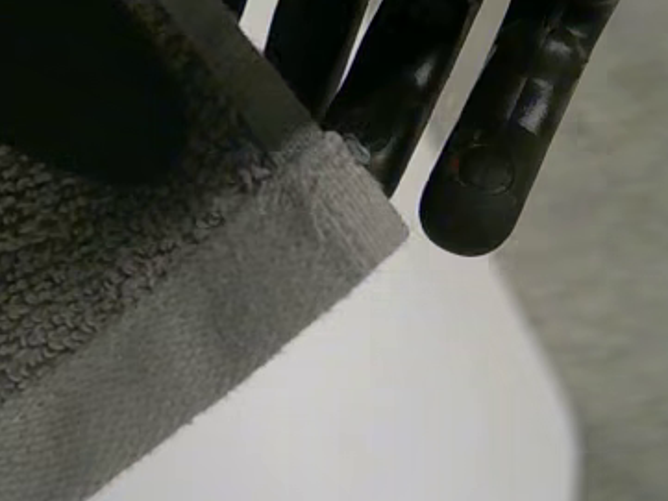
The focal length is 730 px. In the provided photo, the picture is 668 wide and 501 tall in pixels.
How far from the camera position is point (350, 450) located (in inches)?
15.41

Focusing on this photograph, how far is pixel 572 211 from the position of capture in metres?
0.609

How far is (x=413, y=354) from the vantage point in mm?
481

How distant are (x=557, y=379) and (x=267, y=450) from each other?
0.389m

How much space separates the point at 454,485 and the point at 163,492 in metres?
0.231

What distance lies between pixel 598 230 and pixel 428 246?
0.151 meters

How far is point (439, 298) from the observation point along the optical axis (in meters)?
0.538

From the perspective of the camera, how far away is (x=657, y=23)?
21.48 inches

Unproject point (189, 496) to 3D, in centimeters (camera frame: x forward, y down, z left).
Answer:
(29.8, 10.2, 6.0)

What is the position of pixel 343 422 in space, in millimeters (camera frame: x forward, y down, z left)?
(395, 92, -4)

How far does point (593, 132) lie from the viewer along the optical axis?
58.4 centimetres

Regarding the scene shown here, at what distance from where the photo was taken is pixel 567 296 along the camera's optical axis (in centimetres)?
63.5

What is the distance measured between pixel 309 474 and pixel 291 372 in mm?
51

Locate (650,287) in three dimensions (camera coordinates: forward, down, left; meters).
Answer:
(0.609, 0.029, -0.248)

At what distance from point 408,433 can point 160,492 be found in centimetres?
19.2

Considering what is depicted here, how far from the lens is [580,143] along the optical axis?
590 mm

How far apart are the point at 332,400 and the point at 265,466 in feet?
0.222

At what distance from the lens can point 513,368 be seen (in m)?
0.596
